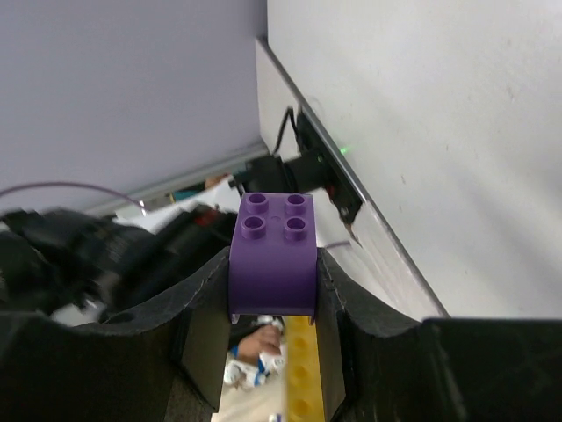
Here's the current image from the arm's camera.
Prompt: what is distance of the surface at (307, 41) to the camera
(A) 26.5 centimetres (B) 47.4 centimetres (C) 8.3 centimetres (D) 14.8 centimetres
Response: (B) 47.4 centimetres

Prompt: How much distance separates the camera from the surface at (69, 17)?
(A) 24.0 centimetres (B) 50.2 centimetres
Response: (B) 50.2 centimetres

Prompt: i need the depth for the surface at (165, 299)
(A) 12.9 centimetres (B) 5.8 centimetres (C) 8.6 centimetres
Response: (C) 8.6 centimetres

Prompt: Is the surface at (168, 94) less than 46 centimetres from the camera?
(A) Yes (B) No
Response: (B) No

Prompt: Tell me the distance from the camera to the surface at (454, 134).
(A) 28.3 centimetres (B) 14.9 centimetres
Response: (A) 28.3 centimetres

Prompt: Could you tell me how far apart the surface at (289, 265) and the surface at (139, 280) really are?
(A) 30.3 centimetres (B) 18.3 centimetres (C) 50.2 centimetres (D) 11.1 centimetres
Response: (D) 11.1 centimetres

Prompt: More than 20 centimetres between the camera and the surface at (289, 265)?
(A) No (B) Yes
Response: (A) No

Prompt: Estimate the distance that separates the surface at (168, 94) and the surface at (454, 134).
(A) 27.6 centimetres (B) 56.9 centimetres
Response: (B) 56.9 centimetres

